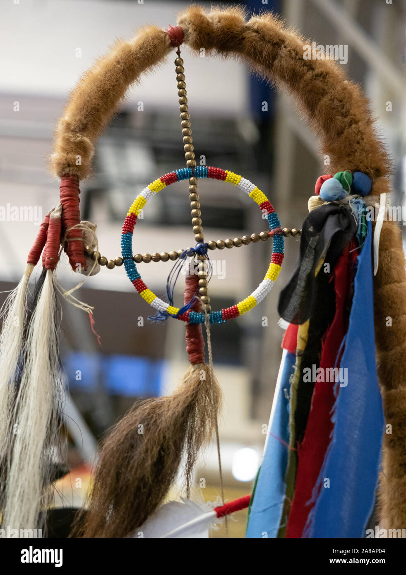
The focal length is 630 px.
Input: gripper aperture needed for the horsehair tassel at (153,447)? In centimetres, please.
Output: It measures about 6.1 centimetres.
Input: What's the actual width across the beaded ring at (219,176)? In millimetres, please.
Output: The beaded ring at (219,176): about 115 millimetres.
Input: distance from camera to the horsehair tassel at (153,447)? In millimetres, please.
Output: The depth is 426 millimetres.
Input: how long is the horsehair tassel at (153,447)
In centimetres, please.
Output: around 18.8 centimetres
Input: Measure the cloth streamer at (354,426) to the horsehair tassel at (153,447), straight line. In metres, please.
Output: About 0.136 metres, straight-line.
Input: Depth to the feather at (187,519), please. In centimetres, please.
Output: About 44.6 centimetres from the camera.
